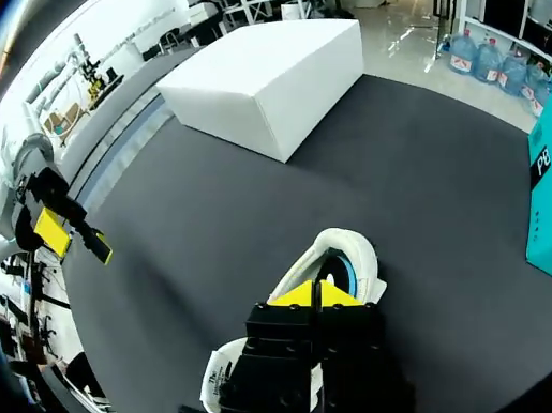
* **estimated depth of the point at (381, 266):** 9 inches
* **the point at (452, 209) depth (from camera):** 9 inches
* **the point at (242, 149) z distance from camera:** 16 inches
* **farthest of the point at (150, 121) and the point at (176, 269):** The point at (150, 121)
